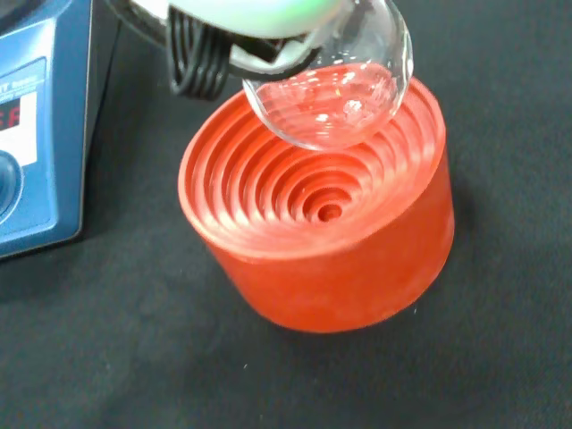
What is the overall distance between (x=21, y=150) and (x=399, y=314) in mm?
189

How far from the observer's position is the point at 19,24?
30.4cm

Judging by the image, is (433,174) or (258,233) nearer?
(433,174)

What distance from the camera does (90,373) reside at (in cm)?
21.6

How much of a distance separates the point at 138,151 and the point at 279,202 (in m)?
0.117

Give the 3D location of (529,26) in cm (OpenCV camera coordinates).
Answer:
(11.6, -9.2, 26.6)

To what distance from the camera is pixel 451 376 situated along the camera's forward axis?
0.175m

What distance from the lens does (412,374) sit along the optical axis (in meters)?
0.179

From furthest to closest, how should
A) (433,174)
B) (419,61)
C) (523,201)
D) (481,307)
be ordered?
(419,61)
(523,201)
(481,307)
(433,174)

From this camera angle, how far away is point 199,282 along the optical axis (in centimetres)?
22.7

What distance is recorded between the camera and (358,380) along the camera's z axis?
7.19 inches

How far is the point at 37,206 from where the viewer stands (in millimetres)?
247

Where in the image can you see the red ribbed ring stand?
[316, 210]

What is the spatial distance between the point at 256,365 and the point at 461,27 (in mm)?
199

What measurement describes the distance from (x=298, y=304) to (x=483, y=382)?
0.205 feet

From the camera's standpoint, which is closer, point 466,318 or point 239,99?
point 466,318

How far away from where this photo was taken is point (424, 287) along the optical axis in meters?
0.194

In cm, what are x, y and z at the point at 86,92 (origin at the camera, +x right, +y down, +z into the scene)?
(-10.8, -6.6, 29.4)
